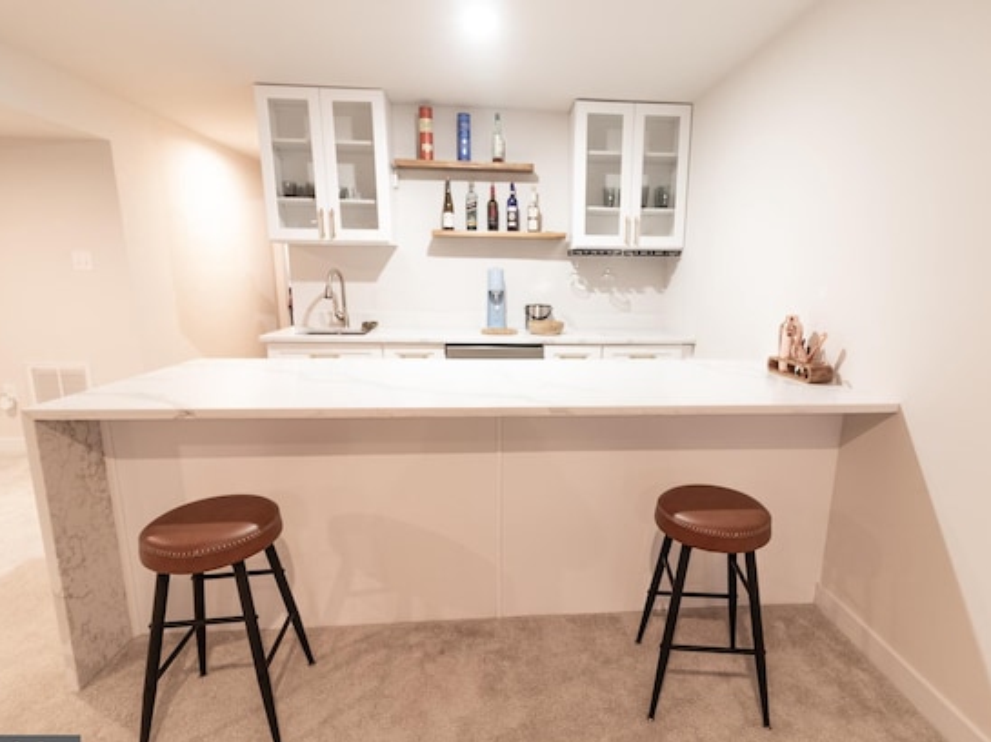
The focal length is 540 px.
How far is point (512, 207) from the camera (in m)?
3.662
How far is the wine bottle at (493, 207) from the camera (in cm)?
368.2
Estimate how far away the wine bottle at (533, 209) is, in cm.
366.8
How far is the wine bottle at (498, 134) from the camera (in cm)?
352.5
